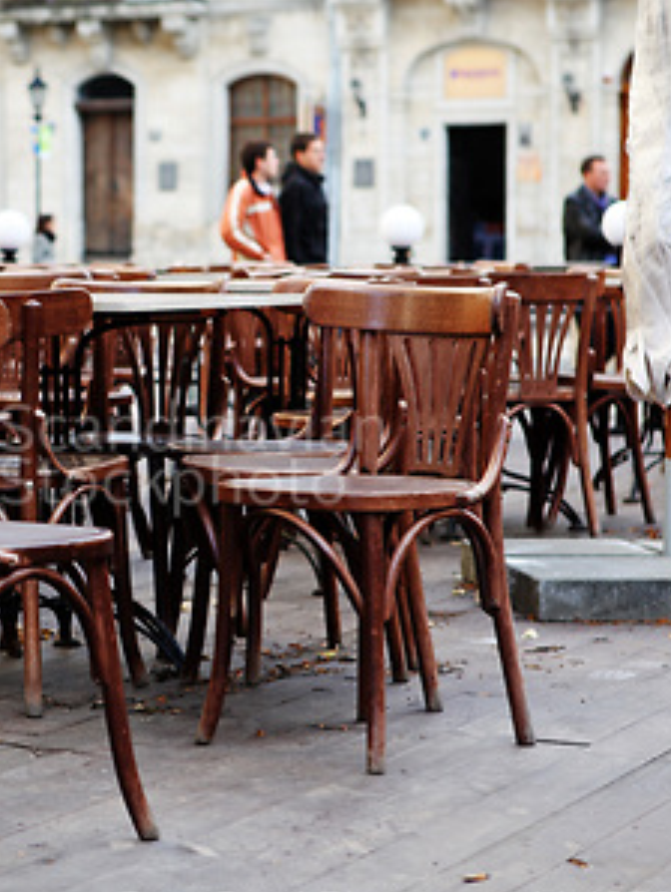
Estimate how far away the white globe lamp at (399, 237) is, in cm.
1106.2
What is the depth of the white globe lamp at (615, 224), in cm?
1043.8
